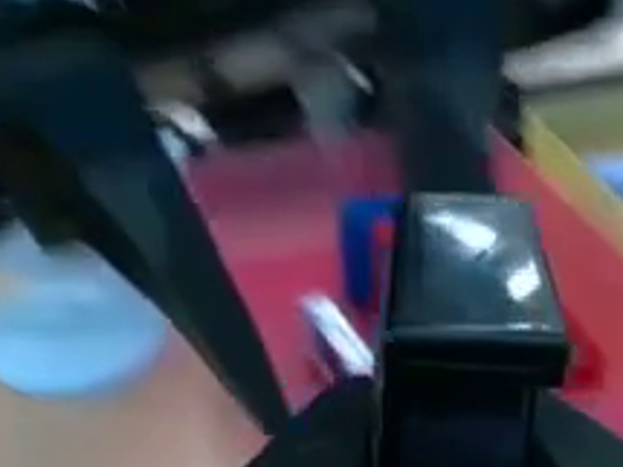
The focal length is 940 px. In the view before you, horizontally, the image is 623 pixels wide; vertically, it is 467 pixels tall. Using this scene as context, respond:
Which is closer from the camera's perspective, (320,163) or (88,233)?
(88,233)

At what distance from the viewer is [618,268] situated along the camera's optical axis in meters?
0.442

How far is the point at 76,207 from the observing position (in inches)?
7.27

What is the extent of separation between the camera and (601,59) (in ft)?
2.464

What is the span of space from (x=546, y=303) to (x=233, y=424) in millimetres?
386

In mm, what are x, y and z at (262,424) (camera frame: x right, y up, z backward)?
(-8, -32, -158)

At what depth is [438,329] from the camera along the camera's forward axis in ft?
0.268

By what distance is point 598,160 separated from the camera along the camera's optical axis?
0.588 metres

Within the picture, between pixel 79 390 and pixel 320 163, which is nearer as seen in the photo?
pixel 79 390

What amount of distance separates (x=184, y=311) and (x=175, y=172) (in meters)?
0.027

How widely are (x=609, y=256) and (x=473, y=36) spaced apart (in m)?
0.290

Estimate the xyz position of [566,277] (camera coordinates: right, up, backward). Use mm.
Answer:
(135, -23, -491)

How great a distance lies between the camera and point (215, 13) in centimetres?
19.5

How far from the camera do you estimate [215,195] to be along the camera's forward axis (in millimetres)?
553

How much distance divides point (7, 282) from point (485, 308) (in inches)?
19.24

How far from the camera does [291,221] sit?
58.9cm

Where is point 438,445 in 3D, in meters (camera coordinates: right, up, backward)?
(0.011, -0.019, -0.083)

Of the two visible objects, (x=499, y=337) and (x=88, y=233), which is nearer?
(x=499, y=337)

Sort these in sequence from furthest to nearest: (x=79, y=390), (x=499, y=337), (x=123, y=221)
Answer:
(x=79, y=390)
(x=123, y=221)
(x=499, y=337)

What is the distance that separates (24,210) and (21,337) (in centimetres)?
33.0

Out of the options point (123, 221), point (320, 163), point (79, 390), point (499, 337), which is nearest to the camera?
point (499, 337)

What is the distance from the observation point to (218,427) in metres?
0.456

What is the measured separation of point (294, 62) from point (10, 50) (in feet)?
0.197
